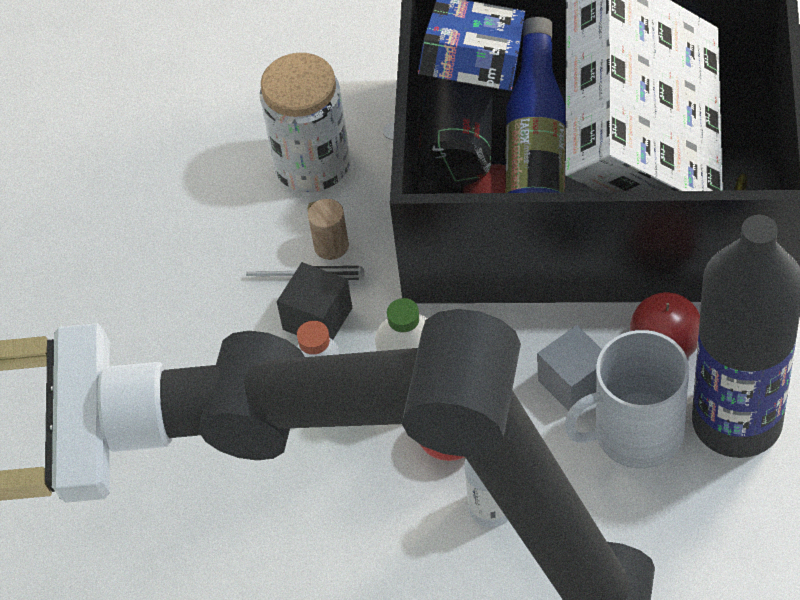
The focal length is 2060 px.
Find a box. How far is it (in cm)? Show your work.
Location: (472, 43)
Edges: (425, 34), (518, 50)
Span in the image = √((518 - 425)² + (50 - 34)²) = 94 px
Real span ≈ 9.1 cm
Distance from the camera = focal length × real span / span in the image = 2060 × 9.1 / 94 = 199.4 cm
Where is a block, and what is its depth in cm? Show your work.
Location: (569, 366)
Edges: (548, 390), (595, 344)
Span in the image = √((595 - 548)² + (390 - 344)²) = 66 px
Real span ≈ 6.6 cm
Distance from the camera = focal length × real span / span in the image = 2060 × 6.6 / 66 = 206.0 cm
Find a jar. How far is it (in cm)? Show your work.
Location: (305, 122)
Edges: (293, 53), (316, 191)
Span in the image = √((316 - 293)² + (191 - 53)²) = 140 px
Real span ≈ 15.4 cm
Distance from the camera = focal length × real span / span in the image = 2060 × 15.4 / 140 = 226.6 cm
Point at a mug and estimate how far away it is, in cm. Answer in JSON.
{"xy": [637, 381], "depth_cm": 199.6}
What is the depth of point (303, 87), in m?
2.09
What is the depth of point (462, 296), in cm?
208.5
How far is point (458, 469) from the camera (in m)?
1.99
